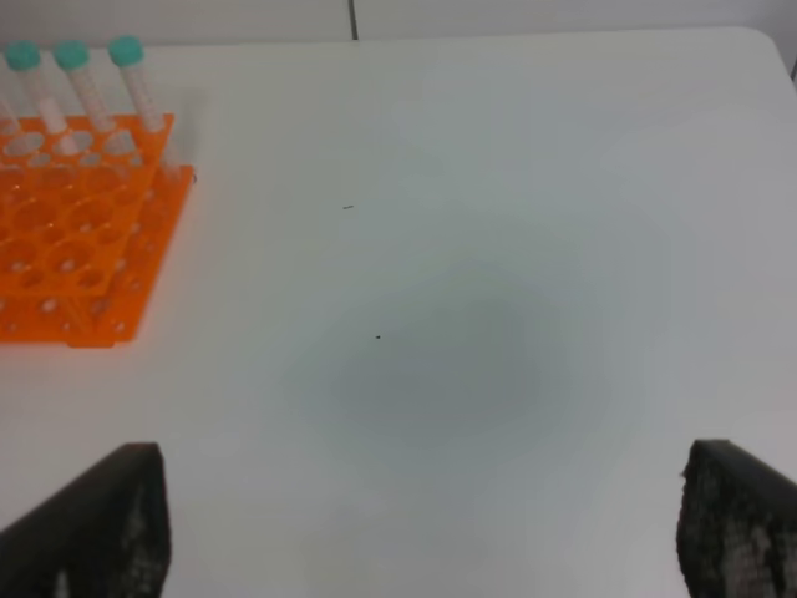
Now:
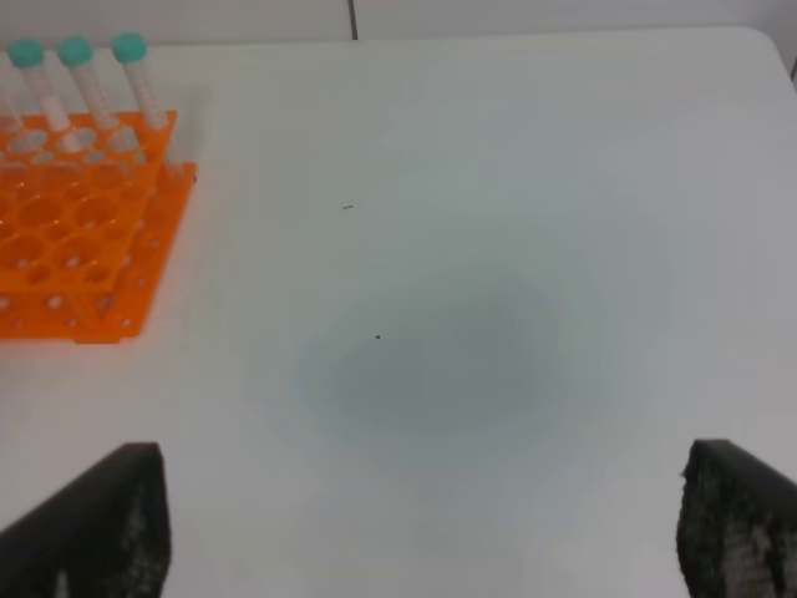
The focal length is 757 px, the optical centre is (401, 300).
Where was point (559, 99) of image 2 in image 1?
[558, 100]
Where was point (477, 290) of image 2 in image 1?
[474, 293]
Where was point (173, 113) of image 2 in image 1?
[170, 116]
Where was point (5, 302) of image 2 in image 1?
[1, 305]
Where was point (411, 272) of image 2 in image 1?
[408, 274]
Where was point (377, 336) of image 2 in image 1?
[377, 336]
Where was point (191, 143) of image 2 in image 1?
[188, 146]
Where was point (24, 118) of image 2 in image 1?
[21, 121]
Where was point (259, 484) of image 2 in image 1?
[254, 488]
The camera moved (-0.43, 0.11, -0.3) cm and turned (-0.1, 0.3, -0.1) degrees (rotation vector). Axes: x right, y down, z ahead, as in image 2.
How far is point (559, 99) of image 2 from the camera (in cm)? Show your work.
Match in image 1: (558, 100)
Lens distortion: small
Corrected for the turn = (558, 100) rotated by (0.1, -0.3, 0.1) degrees = (554, 99)
Parallax in x = 554 - 559 = -5 px, too small to triangulate
Estimated depth ~ 62.5 cm
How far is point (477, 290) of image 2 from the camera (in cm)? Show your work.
Match in image 1: (474, 293)
Lens distortion: small
Corrected for the turn = (474, 293) rotated by (0.1, -0.3, 0.1) degrees = (470, 292)
Parallax in x = 470 - 477 = -7 px, too small to triangulate
Estimated depth ~ 49.5 cm
